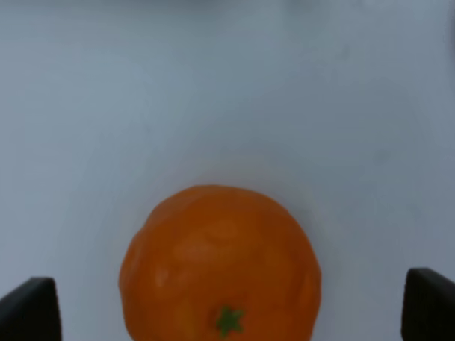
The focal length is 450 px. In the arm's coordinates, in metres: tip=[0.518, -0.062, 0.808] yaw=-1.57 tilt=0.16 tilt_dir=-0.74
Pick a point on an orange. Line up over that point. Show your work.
Orange: pixel (220, 268)
Spot straight below the gripper: (224, 270)
Gap right in the image ~ -0.001 m
Gap up in the image ~ 0.000 m
Image right, in the arm's axes = (cos(yaw), sin(yaw)) = (cos(-1.57), sin(-1.57)) = (0.001, -1.000)
Image up, in the arm's axes = (-sin(yaw), cos(yaw)) = (1.000, 0.001)
Move = gap right * image right + gap up * image up = -0.001 * (0.001, -1.000) + 0.000 * (1.000, 0.001) = (0.000, 0.001) m
New position = tip + move = (0.518, -0.062) + (0.000, 0.001) = (0.518, -0.061) m
Length of the move = sqrt(0.000**2 + 0.001**2) = 0.001 m
Lined up to begin with (within 0.02 m)? 0.001 < 0.02, so yes
